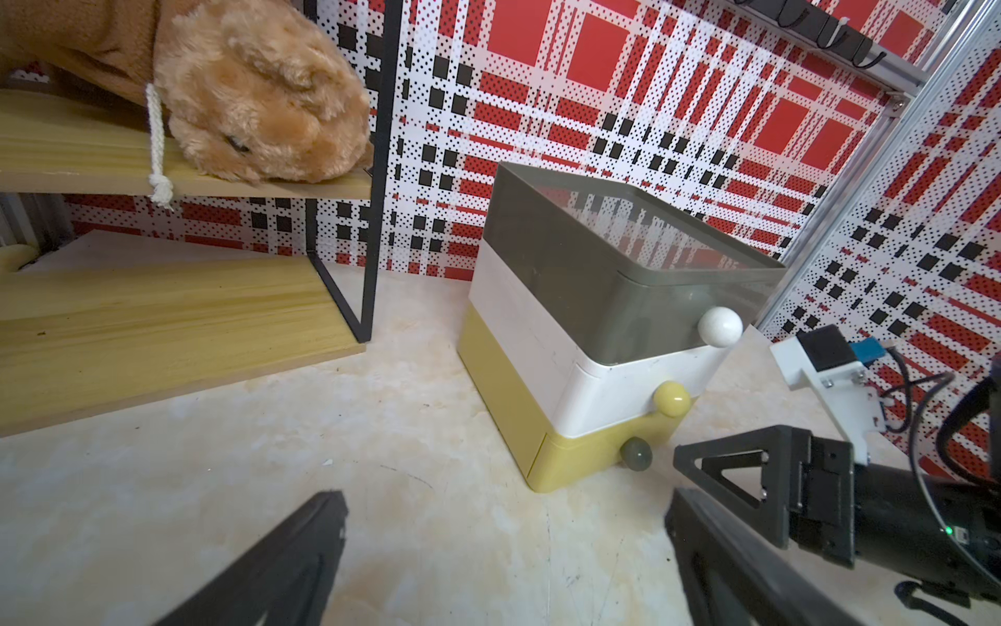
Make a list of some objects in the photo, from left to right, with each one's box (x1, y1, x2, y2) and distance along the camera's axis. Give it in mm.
brown plush toy: [0, 0, 371, 182]; 201 mm
three-tier drawer box: [459, 163, 785, 491]; 232 mm

